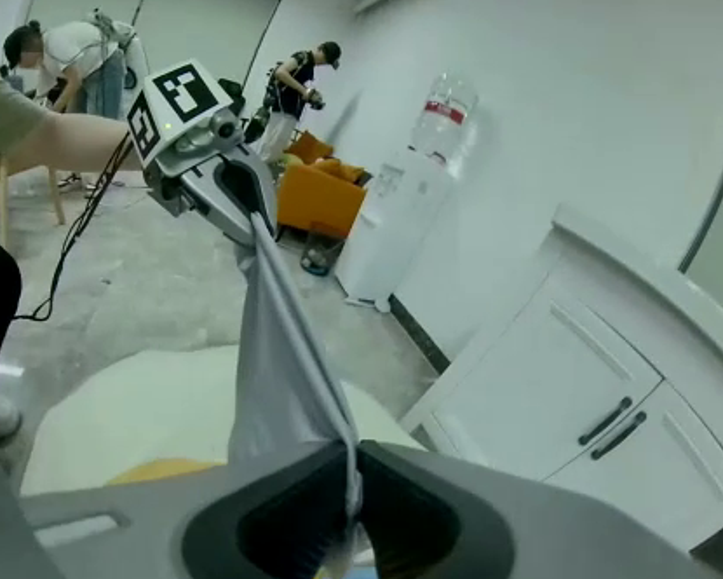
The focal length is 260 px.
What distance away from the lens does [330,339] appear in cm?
111.7

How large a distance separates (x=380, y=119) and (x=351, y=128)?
1.770 feet

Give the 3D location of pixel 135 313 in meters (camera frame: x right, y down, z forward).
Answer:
(-0.783, 0.066, 0.737)

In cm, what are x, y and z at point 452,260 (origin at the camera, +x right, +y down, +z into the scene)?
(43.9, -14.3, 125.0)

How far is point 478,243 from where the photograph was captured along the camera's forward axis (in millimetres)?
1143

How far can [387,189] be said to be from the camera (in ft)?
4.31

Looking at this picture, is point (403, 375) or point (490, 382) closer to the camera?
point (490, 382)

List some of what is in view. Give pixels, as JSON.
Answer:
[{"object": "shorts", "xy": [276, 354]}]

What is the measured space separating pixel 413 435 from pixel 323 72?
162.57 inches

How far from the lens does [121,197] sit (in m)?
1.36

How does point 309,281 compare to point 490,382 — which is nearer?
point 490,382

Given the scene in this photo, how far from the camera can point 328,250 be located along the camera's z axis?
5.816 feet

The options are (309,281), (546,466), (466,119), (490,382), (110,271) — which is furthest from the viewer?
(309,281)

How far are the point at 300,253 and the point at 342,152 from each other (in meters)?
1.35

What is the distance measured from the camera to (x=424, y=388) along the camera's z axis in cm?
108.1

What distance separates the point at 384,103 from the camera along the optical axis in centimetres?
196.4

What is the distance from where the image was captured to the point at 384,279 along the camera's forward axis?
1.50 m

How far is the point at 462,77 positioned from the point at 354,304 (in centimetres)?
146.5
